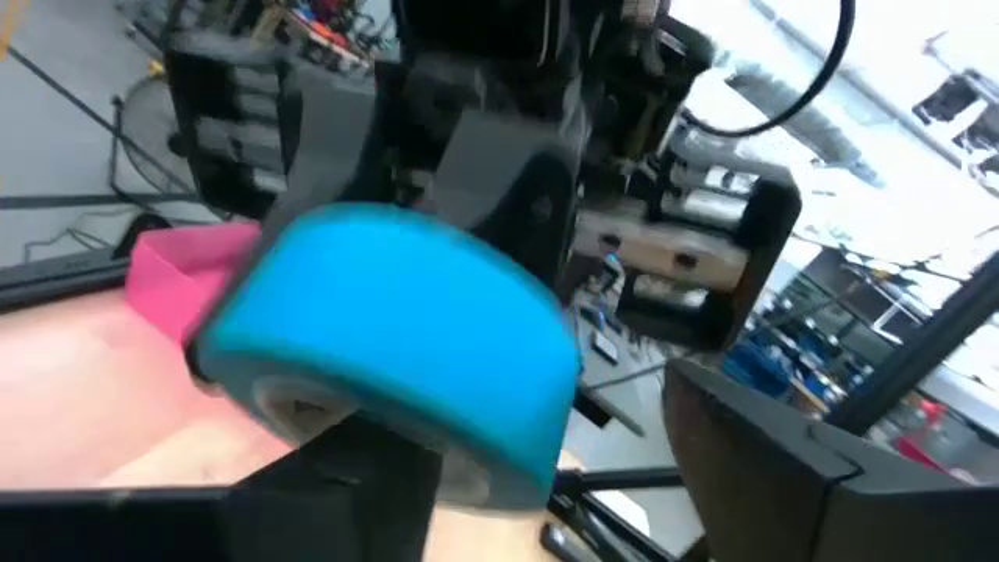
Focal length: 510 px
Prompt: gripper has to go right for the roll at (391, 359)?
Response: No.

